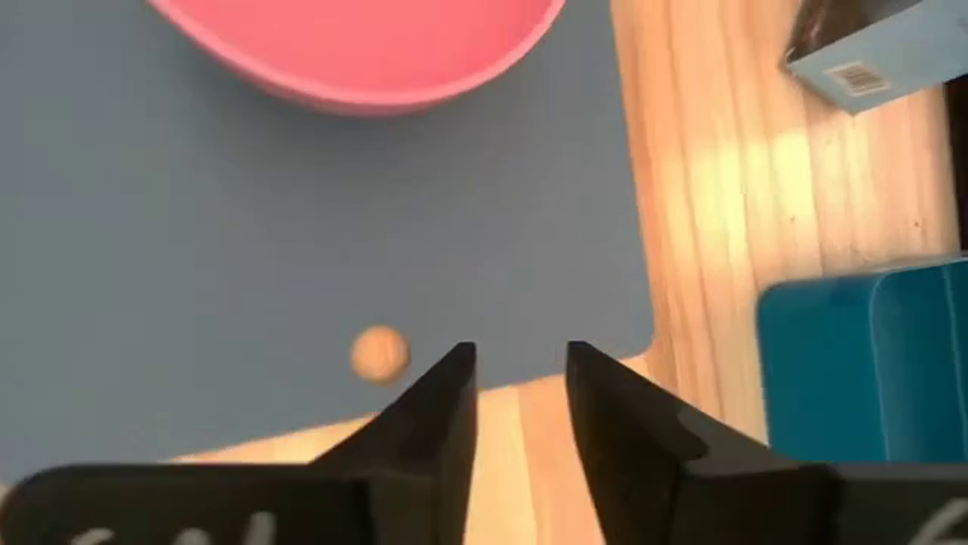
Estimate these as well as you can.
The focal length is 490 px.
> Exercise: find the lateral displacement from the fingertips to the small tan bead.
left: 56 millimeters
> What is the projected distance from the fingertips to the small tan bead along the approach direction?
96 millimeters
